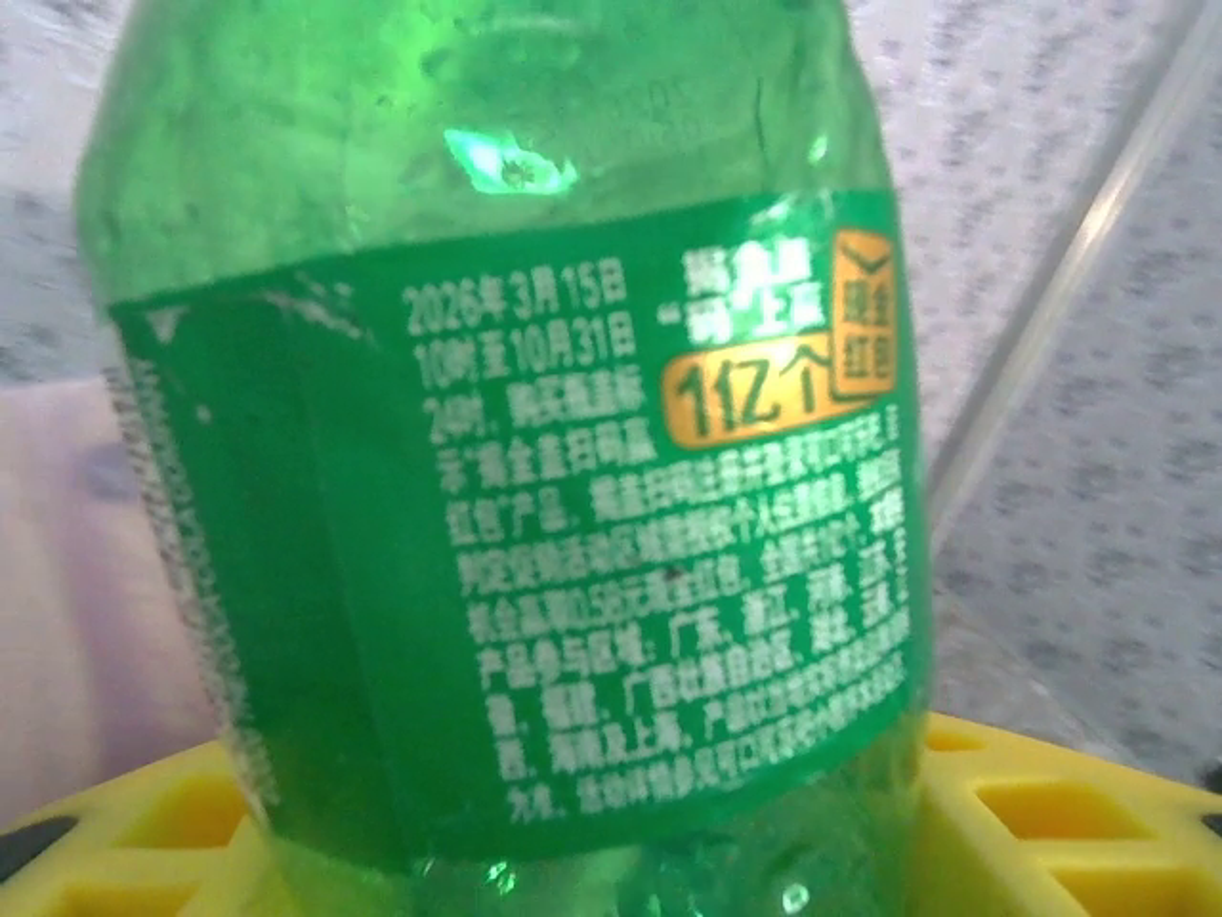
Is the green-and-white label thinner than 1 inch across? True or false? False
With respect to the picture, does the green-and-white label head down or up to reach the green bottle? Up
